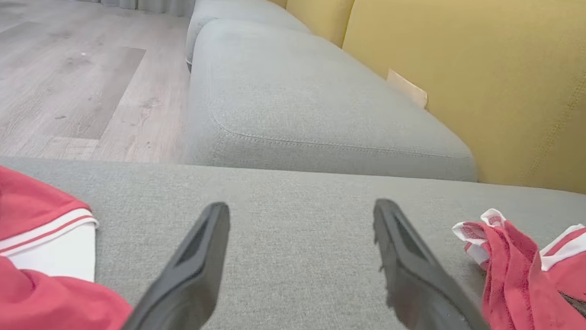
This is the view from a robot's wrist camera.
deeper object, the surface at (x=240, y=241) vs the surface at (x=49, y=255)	surface at (x=240, y=241)
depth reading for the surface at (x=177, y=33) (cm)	274.2
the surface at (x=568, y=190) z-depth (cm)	72.4
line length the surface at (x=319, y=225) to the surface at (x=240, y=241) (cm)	7.7
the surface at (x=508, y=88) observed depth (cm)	75.1
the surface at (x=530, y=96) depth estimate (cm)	70.3
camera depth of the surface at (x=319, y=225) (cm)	33.4
